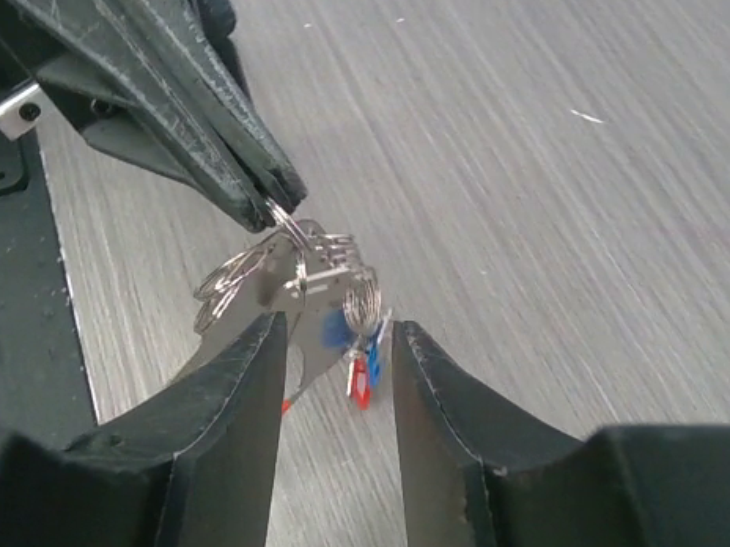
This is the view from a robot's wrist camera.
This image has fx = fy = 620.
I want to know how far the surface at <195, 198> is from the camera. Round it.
41 cm
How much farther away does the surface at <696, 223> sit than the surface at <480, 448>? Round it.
33 cm
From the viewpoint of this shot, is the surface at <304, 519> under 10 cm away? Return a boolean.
false
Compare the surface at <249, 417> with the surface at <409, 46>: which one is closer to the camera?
the surface at <249, 417>
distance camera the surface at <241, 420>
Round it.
9 cm
